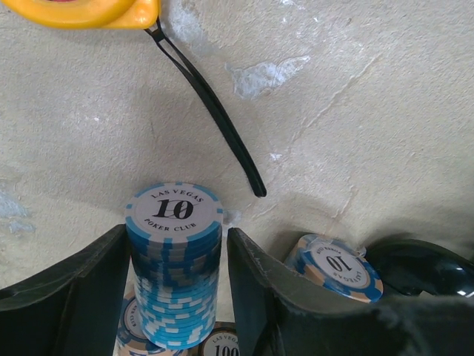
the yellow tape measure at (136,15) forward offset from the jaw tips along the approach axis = 2 cm
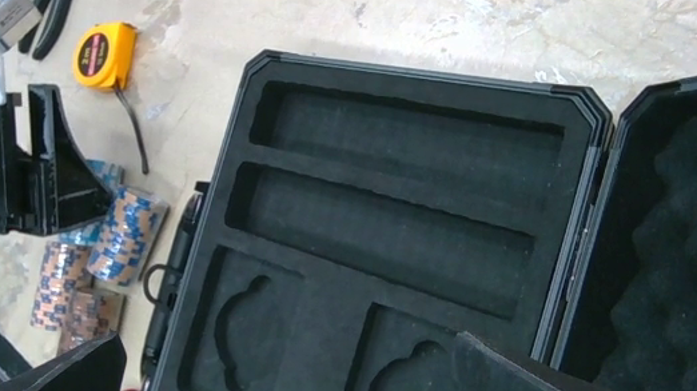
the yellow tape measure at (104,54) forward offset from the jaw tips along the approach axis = 36 cm
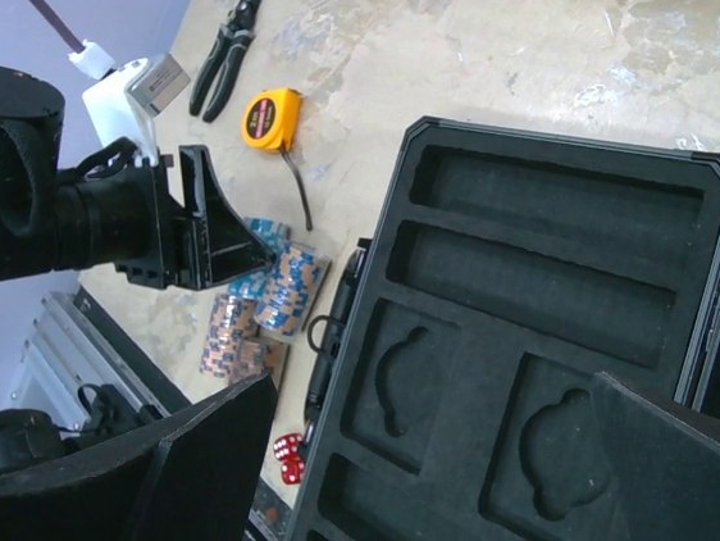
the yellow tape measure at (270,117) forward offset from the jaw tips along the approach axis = 37 cm
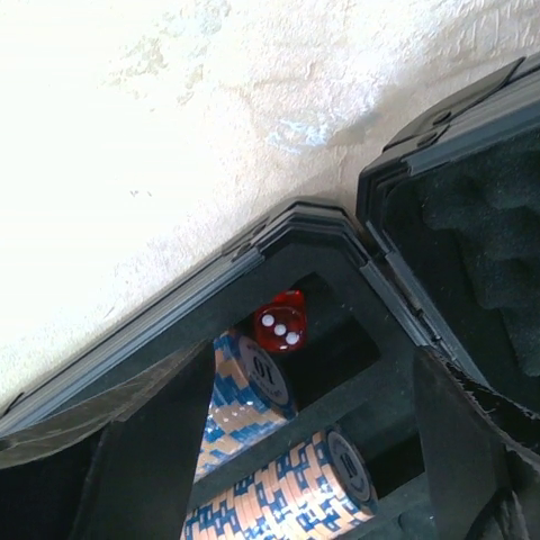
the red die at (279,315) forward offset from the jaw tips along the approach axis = 2 cm
